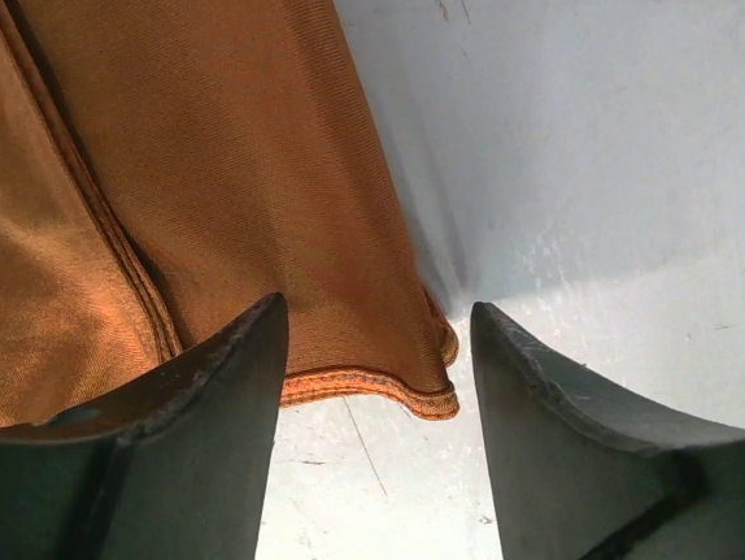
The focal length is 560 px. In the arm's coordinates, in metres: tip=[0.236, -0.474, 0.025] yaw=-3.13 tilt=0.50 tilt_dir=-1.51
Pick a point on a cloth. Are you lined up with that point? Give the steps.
Cloth: pixel (108, 170)
Spot straight below the gripper: (375, 314)
Gap right in the image ≈ -0.069 m
Gap up in the image ≈ 0.038 m
Image right, in the arm's axes = (cos(yaw), sin(yaw)) = (cos(-3.13), sin(-3.13)) = (-1.000, -0.012)
Image up, in the arm's axes = (-sin(yaw), cos(yaw)) = (0.012, -1.000)
Move = gap right · image right + gap up · image up = -0.069 · (-1.000, -0.012) + 0.038 · (0.012, -1.000) = (0.069, -0.037) m
New position = tip + move = (0.236, -0.474) + (0.069, -0.037) = (0.305, -0.511) m
Distance to move = √(0.069² + (-0.037)²) = 0.078 m
Lined up (within 0.02 m)? 0.078 ≥ 0.02, so no
